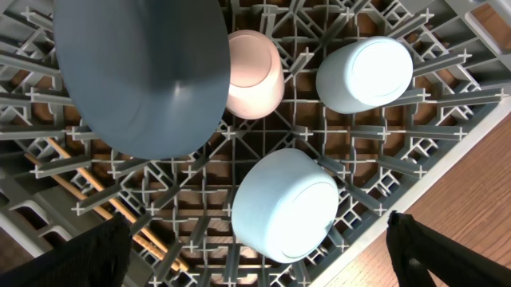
Operator: Is the pale-blue cup at column 365, row 73's width bigger than 0.045 m?
1. Yes
2. No
Robot: 1
Operator: Between the pale-blue cup at column 365, row 73 and the dark-blue bowl at column 140, row 72, what's the distance?
1. 0.181 m
2. 0.340 m
Robot: 1
Operator: Between the chopsticks and the white cup at column 254, row 73, which is further from where the shot was taken?
1. the white cup
2. the chopsticks
Robot: 2
Operator: When you look at this photo, can you tell me which of the two, the grey dishwasher rack or the pale-blue cup at column 365, row 73, is positioned farther away from the camera that took it?
1. the pale-blue cup
2. the grey dishwasher rack
Robot: 2
